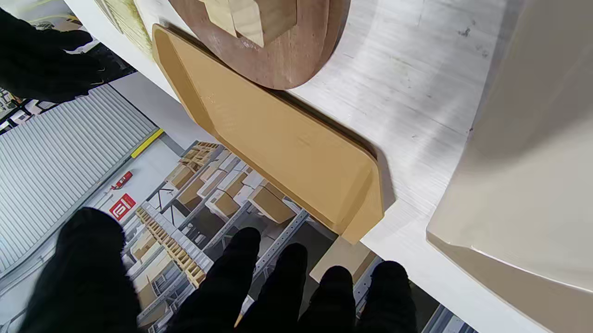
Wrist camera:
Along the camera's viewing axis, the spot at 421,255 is 32.3 cm out.
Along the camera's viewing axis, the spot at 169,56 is 35.9 cm out.
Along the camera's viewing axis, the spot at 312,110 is 25.8 cm out.
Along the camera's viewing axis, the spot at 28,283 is 49.0 cm out.
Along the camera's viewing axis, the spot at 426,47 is 14.6 cm out.
